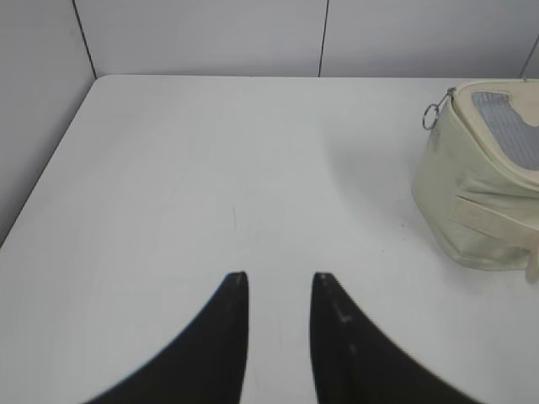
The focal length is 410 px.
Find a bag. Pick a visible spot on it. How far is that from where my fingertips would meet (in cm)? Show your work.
Where the fingertips would meet: pixel (278, 310), depth ~ 12.0 cm
Bag: pixel (480, 177), depth ~ 36.9 cm
Ahead = object depth - fingertip depth = 36.9 - 12.0 = 24.9 cm
Right of the fingertips ~ 18.4 cm
Down from the fingertips ~ -4.5 cm
Distance = sqrt(ahead**2 + right**2 + down**2) = sqrt(24.9**2 + 18.4**2 + (-4.5)**2) = 31.3 cm
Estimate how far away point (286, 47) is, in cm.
71.3
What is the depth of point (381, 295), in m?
0.41
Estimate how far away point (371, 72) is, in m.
0.76
